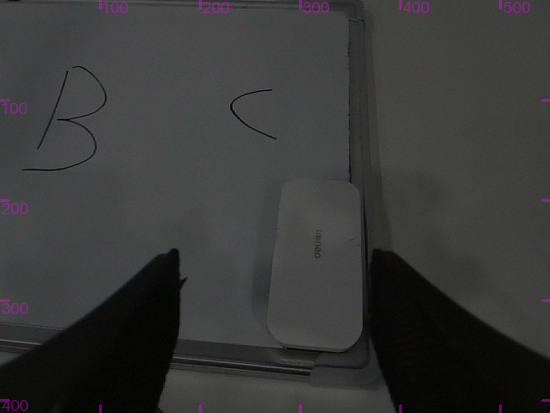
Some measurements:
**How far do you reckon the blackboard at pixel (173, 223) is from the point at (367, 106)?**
200 millimetres

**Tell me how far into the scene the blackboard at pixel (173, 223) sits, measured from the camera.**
304 millimetres

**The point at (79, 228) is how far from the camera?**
305 millimetres

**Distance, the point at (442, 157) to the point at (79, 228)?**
285 millimetres

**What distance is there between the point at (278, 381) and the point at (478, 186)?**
211 millimetres

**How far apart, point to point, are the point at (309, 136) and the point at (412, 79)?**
127 millimetres

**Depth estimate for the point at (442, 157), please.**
346 millimetres

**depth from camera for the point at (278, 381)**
242 millimetres

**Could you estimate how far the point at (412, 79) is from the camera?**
401 millimetres

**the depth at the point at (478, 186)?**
330 millimetres

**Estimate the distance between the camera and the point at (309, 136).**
353 millimetres

